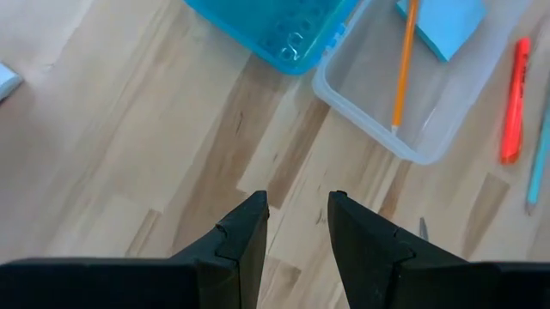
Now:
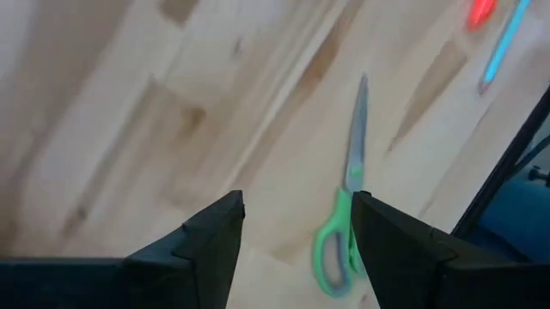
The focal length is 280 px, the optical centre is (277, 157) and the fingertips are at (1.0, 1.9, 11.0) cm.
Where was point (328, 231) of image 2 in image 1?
out of view
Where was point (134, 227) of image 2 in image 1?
out of view
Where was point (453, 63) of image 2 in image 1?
[498, 190]
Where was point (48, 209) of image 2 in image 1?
out of view
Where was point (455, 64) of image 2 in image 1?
[500, 190]
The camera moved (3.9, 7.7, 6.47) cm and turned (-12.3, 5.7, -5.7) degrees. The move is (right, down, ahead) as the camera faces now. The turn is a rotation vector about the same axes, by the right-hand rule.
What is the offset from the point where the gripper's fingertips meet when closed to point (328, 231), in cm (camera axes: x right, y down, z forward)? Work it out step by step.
Match in image 1: out of view, so can't triangulate
Depth ≈ 24.7 cm
Right of the camera = (x - centre x) × depth / focal length = (328 - 277) × 24.7 / 280 = 4.5 cm
Down from the camera = (y - centre y) × depth / focal length = (231 - 157) × 24.7 / 280 = 6.5 cm
Offset = (right, down, depth) - fingertips = (4.5, 6.5, 24.7) - (1.0, 1.9, 11.0) = (3.5, 4.6, 13.7) cm
Between the fingers? no
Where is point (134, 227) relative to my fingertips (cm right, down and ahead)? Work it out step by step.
Match in image 1: out of view, so can't triangulate
Depth ≈ 20.3 cm
Right of the camera = (x - centre x) × depth / focal length = (134 - 277) × 20.3 / 280 = -10.4 cm
Down from the camera = (y - centre y) × depth / focal length = (227 - 157) × 20.3 / 280 = 5.1 cm
Offset = (right, down, depth) - fingertips = (-10.4, 5.1, 20.3) - (1.0, 1.9, 11.0) = (-11.4, 3.2, 9.3) cm
Between the fingers? no
